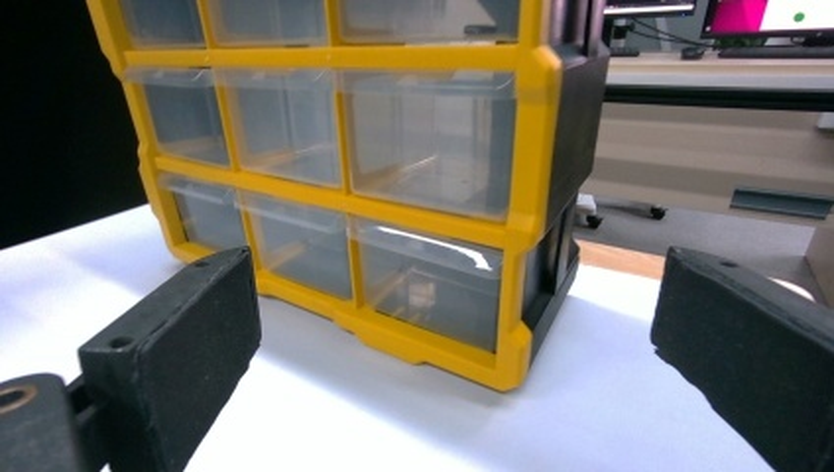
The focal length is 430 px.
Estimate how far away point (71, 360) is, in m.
0.327
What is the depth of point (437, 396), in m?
0.283
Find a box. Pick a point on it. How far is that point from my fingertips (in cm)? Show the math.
Where the fingertips would meet: at (449, 260), depth ≈ 11.2 cm
Box: at (429, 120), depth ≈ 24.3 cm
Forward = object depth − fingertip depth = 24.3 − 11.2 = 13.1 cm
Right of the fingertips ≈ -0.1 cm
Down from the fingertips ≈ -7.2 cm
Straight-line distance = √(forward² + right² + down²) = √(13.1² + (-0.1)² + (-7.2)²) = 14.9 cm
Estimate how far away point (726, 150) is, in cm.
120.8
